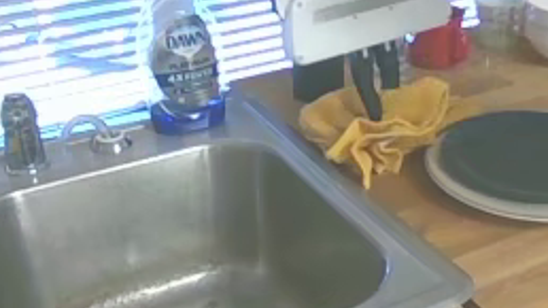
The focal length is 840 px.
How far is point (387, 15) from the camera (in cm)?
92.8
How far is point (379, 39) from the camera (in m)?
0.930
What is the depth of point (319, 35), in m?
0.896
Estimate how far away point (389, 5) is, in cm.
92.6
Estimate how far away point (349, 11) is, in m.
0.909
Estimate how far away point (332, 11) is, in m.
0.900
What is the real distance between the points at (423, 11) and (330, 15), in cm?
11.4
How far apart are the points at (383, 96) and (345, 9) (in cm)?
11.6
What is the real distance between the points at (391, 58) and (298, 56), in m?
0.117
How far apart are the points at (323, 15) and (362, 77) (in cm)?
8.8
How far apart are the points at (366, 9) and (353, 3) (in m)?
0.016
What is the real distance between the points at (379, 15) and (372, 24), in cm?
1.2
